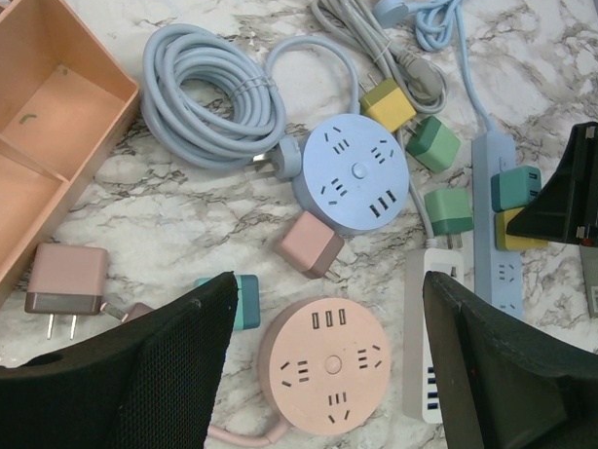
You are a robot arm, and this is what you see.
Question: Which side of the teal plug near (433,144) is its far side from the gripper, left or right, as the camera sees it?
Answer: right

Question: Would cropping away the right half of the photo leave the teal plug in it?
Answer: no

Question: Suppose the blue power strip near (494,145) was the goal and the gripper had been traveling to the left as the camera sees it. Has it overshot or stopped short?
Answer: overshot

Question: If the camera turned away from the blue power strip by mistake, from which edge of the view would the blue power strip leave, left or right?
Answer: right

